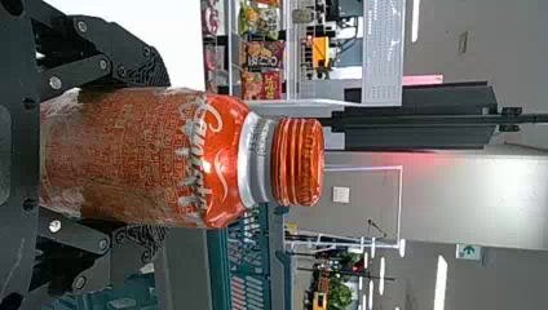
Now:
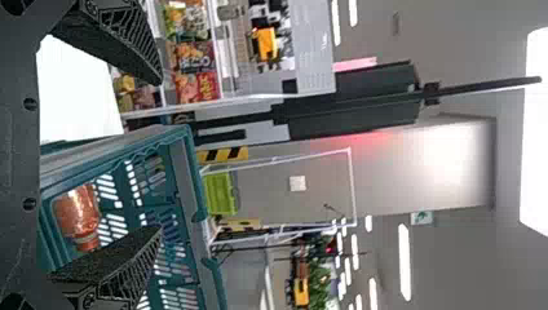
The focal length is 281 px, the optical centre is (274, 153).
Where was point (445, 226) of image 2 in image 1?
[495, 266]
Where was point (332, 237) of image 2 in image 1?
[359, 255]
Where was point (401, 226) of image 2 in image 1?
[440, 257]
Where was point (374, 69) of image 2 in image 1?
[444, 86]
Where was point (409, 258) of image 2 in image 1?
[445, 294]
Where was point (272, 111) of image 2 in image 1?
[331, 118]
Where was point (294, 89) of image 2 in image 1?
[356, 98]
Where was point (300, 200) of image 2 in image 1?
[342, 212]
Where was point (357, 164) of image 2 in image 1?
[407, 184]
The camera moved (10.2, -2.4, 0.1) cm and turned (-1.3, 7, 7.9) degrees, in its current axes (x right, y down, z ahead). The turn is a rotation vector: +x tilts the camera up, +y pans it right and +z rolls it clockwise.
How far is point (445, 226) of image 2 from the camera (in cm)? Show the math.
Same point in image 1: (495, 266)
Lens distortion: small
Corrected for the turn = (495, 266) rotated by (1.3, -7, -7.9) degrees = (454, 223)
Shift in x = 454 − 445 = 9 px, too small to triangulate
Estimated depth ≈ 302.2 cm
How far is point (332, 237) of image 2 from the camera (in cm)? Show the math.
Same point in image 1: (359, 255)
Lens distortion: small
Corrected for the turn = (359, 255) rotated by (1.3, -7, -7.9) degrees = (334, 235)
Shift in x = 334 − 332 = 2 px, too small to triangulate
Estimated depth ≈ 755.6 cm
